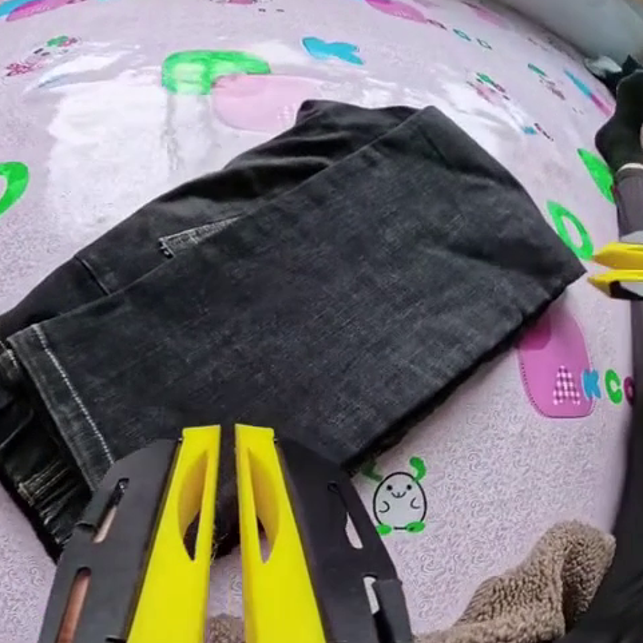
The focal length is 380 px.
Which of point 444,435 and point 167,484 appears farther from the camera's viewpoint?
point 444,435

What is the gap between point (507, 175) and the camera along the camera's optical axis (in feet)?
1.156

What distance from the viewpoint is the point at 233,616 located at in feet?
0.528

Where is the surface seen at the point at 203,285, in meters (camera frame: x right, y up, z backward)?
(-0.068, 0.023, -0.219)

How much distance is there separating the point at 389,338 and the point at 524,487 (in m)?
0.161

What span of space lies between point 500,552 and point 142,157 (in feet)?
1.353

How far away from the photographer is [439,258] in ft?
0.957

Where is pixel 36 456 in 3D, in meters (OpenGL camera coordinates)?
(-0.144, -0.062, -0.145)

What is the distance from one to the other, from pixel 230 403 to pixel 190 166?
204 millimetres

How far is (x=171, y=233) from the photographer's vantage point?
236 mm

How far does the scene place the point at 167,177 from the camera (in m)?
0.280

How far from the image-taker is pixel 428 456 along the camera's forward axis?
24.3 centimetres

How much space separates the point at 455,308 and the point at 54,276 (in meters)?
0.267

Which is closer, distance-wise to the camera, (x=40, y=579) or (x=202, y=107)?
(x=40, y=579)

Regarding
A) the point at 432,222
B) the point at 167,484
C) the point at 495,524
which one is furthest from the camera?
the point at 432,222

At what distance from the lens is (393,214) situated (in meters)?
0.297

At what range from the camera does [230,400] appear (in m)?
0.194

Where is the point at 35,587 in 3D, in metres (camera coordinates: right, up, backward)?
(-0.165, -0.150, -0.136)

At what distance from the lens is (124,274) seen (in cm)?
21.4

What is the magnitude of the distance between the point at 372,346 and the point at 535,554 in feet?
0.621

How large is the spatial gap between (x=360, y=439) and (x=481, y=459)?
11.9 centimetres

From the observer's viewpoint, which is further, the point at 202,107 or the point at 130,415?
the point at 202,107

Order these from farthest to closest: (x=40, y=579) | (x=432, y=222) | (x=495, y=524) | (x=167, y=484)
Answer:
(x=432, y=222) → (x=495, y=524) → (x=40, y=579) → (x=167, y=484)
